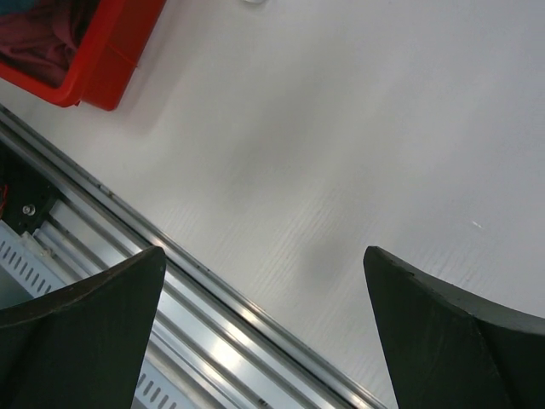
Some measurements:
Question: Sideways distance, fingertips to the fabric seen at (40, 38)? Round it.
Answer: 23 centimeters to the left.

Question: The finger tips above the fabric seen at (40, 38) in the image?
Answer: No.

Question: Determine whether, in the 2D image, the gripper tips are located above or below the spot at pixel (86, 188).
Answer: Below.

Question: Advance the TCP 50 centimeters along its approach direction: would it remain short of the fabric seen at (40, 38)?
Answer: No.

